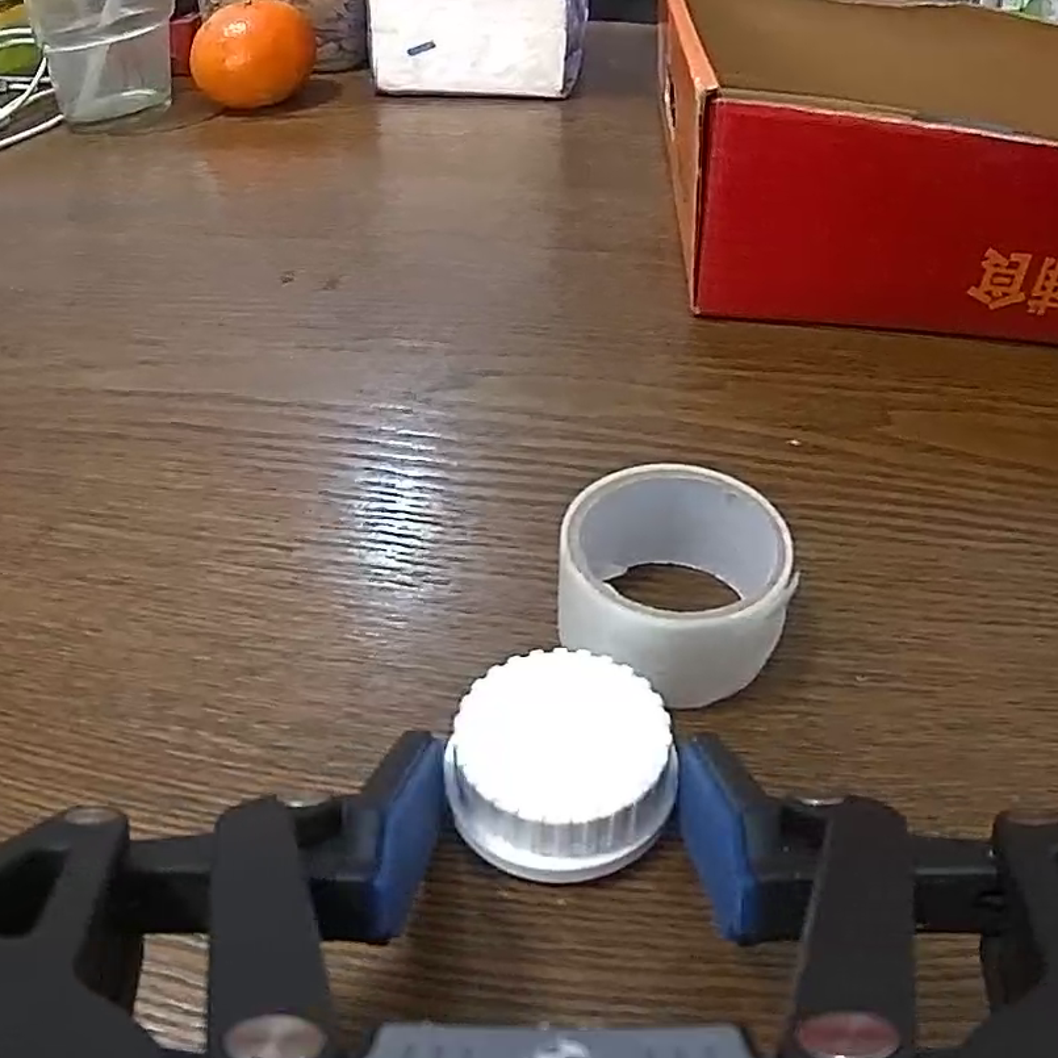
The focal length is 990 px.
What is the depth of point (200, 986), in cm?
13.9
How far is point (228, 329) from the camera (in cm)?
28.9
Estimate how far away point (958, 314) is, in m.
0.288
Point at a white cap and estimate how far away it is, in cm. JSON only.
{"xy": [561, 780], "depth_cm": 15.0}
